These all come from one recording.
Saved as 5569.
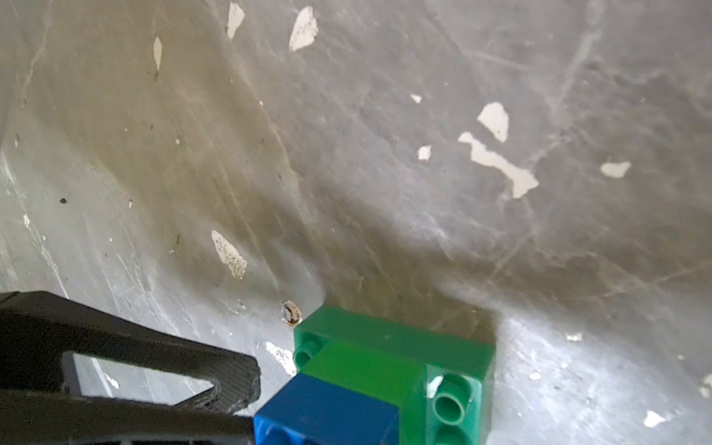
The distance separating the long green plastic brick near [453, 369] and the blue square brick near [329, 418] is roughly 3.8 centimetres.
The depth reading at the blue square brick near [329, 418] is 9.8 centimetres.
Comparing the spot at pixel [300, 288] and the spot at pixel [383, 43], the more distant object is the spot at pixel [300, 288].
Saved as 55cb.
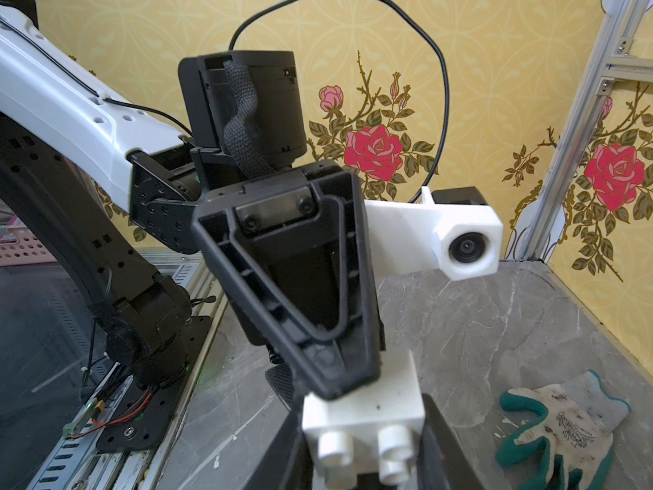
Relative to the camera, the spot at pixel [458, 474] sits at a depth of 6.0 centimetres.
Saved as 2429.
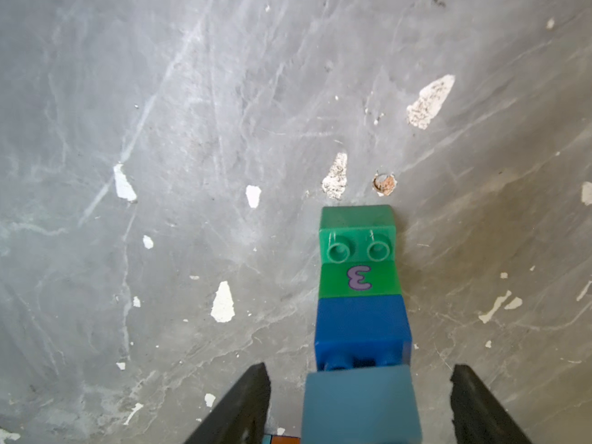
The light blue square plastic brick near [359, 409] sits 8.8 centimetres from the camera.
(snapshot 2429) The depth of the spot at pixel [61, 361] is 20.9 centimetres.
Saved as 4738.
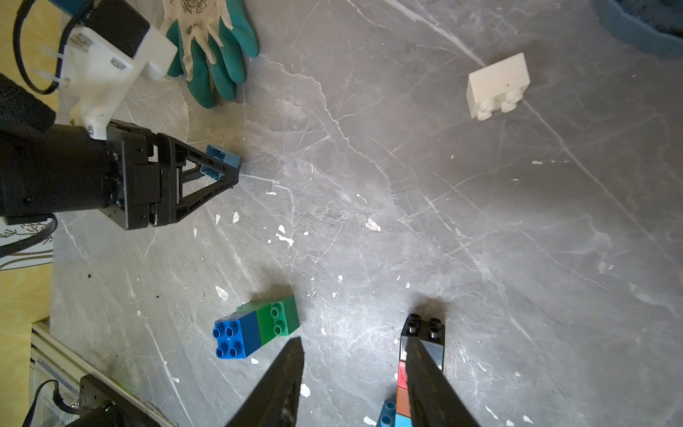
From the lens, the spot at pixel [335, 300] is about 23.9 centimetres away.
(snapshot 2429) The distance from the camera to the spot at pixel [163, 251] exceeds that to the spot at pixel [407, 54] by 5.7 centimetres.
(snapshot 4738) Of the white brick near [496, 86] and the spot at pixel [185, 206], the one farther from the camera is the spot at pixel [185, 206].
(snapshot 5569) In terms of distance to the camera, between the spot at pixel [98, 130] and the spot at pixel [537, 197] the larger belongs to the spot at pixel [98, 130].
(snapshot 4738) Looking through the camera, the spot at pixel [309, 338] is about 25.0 centimetres away.
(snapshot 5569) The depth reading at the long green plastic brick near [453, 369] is 11.5 centimetres.
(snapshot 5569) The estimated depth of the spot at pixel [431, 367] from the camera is 11.6 centimetres.
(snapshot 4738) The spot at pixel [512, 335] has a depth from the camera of 18.5 centimetres.
